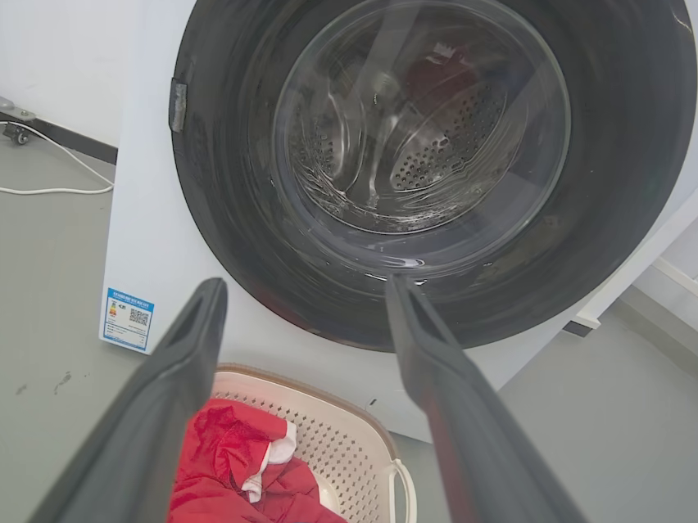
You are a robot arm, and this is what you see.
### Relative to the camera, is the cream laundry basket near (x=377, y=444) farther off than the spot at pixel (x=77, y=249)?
no

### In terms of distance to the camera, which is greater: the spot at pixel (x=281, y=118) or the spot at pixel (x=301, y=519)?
the spot at pixel (x=301, y=519)

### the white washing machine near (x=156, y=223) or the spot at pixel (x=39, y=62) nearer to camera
the white washing machine near (x=156, y=223)

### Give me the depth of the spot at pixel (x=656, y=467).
approx. 97.2 cm

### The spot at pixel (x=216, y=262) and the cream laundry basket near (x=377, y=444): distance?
approx. 32.7 cm

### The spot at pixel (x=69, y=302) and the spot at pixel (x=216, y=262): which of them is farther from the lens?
the spot at pixel (x=69, y=302)

